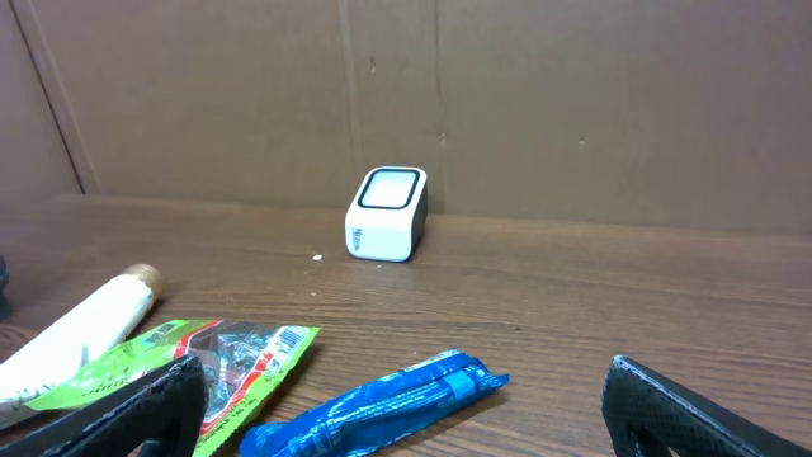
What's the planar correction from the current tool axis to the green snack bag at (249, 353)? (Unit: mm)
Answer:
131 mm left; 171 mm down
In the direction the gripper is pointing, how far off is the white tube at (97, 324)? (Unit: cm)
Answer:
24.2 cm
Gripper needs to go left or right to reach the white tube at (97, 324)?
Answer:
left
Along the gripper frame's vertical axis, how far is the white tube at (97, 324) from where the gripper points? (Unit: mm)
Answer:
176 mm down
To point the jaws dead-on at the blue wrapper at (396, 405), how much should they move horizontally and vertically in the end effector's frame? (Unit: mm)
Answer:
5 mm left; 153 mm down
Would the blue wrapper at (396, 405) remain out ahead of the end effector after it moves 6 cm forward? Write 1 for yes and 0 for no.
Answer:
1
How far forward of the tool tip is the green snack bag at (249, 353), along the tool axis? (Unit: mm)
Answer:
199 mm
